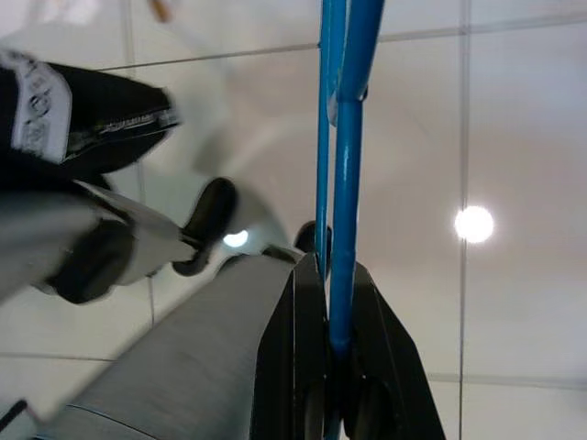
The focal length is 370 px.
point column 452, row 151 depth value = 60.4 centimeters
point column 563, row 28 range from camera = 56.1 centimeters
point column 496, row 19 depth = 58.0 centimeters
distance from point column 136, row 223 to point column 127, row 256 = 3.5 centimeters
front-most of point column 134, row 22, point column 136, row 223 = point column 136, row 223
